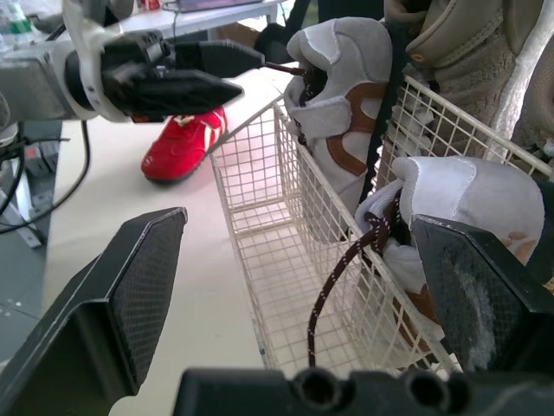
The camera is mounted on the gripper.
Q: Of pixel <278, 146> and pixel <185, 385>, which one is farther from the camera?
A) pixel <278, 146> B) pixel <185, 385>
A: A
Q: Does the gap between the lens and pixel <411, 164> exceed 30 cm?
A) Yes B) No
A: B
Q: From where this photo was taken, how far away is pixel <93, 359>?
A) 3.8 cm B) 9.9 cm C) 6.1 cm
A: C
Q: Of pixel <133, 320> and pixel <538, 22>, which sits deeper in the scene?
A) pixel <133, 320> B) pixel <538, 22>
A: B
